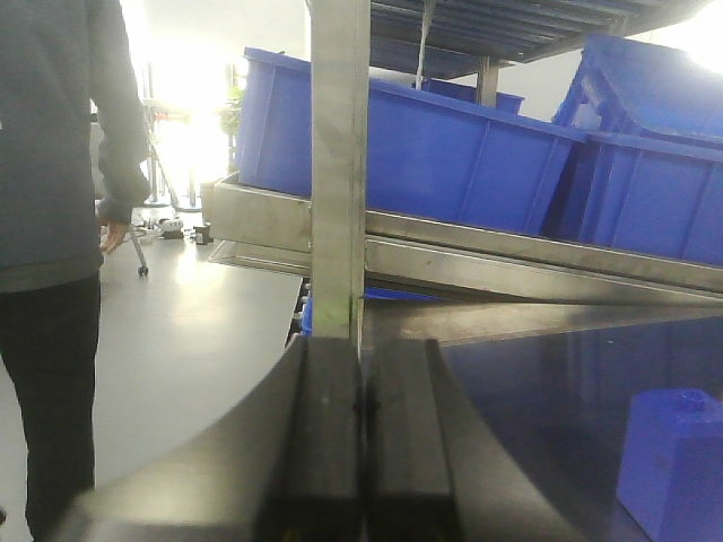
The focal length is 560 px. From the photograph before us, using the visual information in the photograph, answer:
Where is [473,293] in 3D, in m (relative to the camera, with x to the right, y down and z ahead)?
(0.154, 0.058, 0.687)

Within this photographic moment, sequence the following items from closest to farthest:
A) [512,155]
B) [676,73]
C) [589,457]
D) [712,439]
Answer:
[712,439] → [589,457] → [512,155] → [676,73]

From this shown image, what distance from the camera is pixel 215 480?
0.067 m

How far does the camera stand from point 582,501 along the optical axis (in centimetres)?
32.7

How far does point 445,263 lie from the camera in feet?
2.153

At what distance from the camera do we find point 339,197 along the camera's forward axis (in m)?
0.606

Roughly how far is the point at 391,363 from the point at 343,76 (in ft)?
1.778

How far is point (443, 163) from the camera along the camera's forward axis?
2.463ft

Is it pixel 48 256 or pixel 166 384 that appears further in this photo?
pixel 166 384

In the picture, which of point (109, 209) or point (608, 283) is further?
point (109, 209)

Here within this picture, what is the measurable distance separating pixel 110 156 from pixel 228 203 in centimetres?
55.0

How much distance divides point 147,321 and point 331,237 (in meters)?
1.906

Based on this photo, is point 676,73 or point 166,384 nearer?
point 676,73

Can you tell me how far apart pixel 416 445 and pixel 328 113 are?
554mm

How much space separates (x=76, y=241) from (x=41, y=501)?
1.778 ft

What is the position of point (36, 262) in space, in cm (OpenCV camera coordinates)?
(-47.5, 2.5, 85.7)

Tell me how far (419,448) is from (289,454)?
18 mm

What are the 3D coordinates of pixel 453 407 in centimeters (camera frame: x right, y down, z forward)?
(1.7, 2.5, 8.9)

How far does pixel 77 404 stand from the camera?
1.018 meters

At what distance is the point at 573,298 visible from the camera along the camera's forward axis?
69.3 cm

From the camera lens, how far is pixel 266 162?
0.684 m

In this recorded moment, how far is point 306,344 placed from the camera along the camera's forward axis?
0.107 meters

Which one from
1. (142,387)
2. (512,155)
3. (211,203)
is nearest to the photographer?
(211,203)
